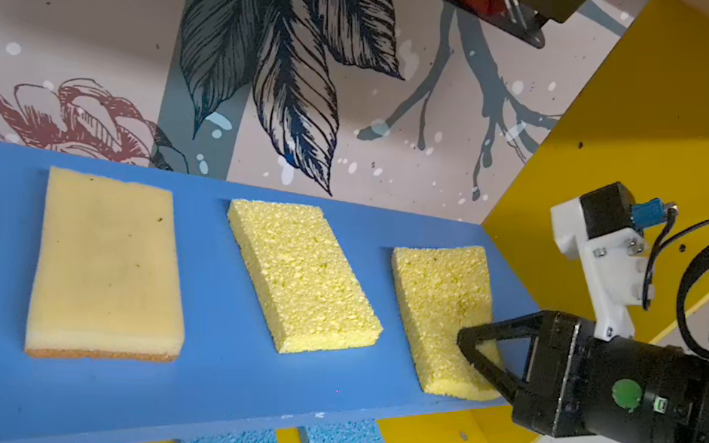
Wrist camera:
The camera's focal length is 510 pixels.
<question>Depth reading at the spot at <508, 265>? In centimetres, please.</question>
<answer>I'd estimate 53.0 centimeters.</answer>
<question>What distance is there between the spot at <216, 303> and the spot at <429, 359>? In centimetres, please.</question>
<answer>The distance is about 14.9 centimeters.</answer>
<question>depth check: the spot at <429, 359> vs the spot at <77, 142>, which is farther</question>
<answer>The spot at <77, 142>, by depth.</answer>
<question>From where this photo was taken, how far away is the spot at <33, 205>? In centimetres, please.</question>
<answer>It's about 30.2 centimeters away.</answer>
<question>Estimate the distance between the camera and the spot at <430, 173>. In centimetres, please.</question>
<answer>Depth: 71.8 centimeters.</answer>
